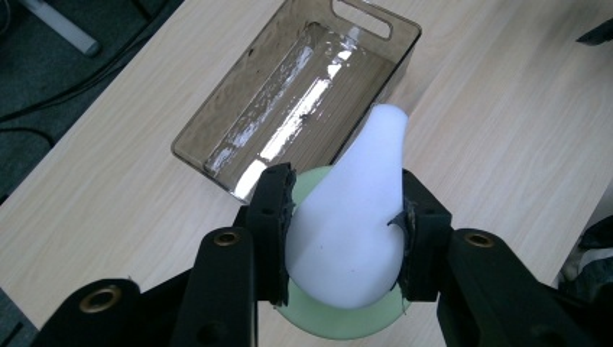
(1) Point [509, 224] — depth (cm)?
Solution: 34.7 cm
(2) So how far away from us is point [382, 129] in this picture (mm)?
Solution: 93 mm
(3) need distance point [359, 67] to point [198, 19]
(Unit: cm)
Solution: 25.3 cm
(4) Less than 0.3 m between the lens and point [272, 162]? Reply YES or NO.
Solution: NO
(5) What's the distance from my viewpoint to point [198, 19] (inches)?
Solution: 18.4 in
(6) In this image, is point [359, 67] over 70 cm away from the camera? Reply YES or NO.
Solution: NO
